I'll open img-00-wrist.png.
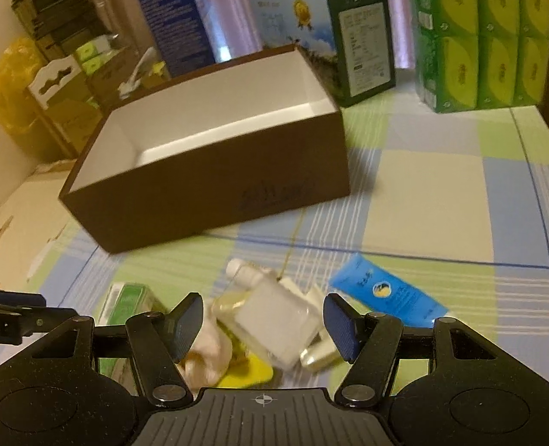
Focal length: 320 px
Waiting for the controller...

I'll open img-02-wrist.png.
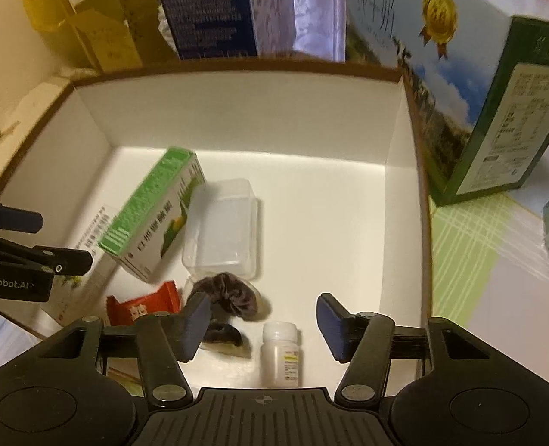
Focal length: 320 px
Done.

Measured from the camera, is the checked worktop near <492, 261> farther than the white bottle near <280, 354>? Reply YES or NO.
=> YES
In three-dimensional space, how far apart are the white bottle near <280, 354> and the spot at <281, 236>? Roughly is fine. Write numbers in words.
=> eleven centimetres
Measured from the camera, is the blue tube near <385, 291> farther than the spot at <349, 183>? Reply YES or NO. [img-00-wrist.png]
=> NO
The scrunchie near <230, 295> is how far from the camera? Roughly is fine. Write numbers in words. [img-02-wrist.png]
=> twenty-three centimetres
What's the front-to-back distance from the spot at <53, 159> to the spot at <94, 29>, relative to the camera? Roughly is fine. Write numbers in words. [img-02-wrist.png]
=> fifty-four centimetres
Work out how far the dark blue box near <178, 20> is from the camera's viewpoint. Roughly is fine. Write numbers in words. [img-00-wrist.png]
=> forty-four centimetres
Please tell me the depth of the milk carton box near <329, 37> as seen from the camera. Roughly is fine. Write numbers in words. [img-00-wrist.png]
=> forty-two centimetres
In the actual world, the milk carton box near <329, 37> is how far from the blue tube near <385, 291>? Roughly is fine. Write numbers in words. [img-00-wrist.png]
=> thirty-six centimetres
